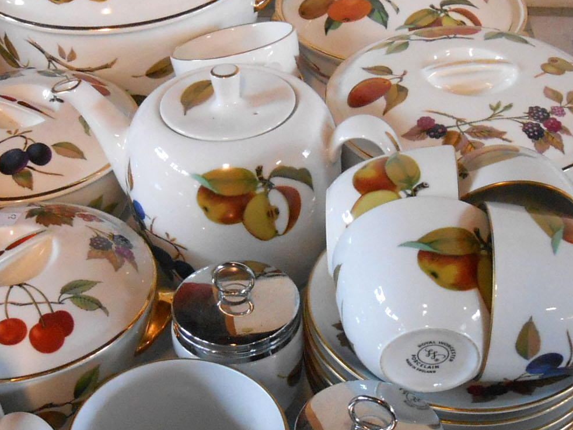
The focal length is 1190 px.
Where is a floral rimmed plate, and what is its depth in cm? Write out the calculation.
Location: (445, 400)
Opposite edges: (306, 313), (548, 405)
Span in pixels = √((548 − 306)² + (405 − 313)²) = 259 px
Real span ≈ 13.3 cm
Distance = focal length × real span ÷ span in pixels = 1190 × 13.3 ÷ 259 = 61.1 cm
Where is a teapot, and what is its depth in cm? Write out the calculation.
Location: (228, 164)
Opposite edges: (52, 88), (398, 148)
Span in pixels = √((398 − 52)² + (148 − 88)²) = 351 px
Real span ≈ 20.4 cm
Distance = focal length × real span ÷ span in pixels = 1190 × 20.4 ÷ 351 = 69.2 cm
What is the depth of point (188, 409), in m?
0.652
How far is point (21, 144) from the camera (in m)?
0.768
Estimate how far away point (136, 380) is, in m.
0.630
